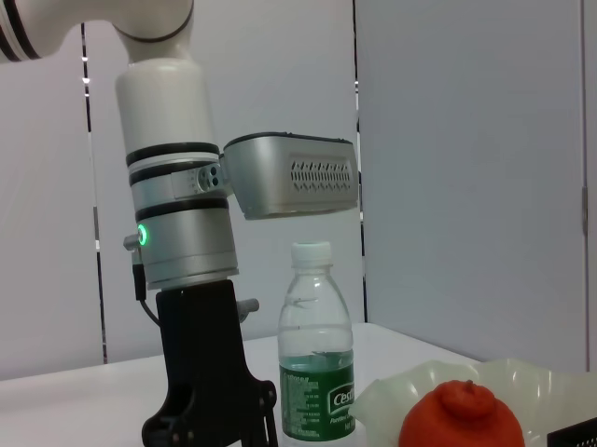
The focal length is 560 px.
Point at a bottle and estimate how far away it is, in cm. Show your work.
Pixel: (313, 326)
Opposite edges: (279, 346), (352, 343)
Apparent size = √((352 - 279)² + (346 - 343)²) = 73 px
Physical size ≈ 5.7 cm
Distance = focal length · physical size / apparent size = 560 · 5.7 / 73 = 43.7 cm
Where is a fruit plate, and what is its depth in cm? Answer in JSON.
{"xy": [548, 400], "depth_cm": 47.4}
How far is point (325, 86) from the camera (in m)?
0.900
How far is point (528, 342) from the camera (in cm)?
63.7
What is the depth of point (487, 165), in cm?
67.8
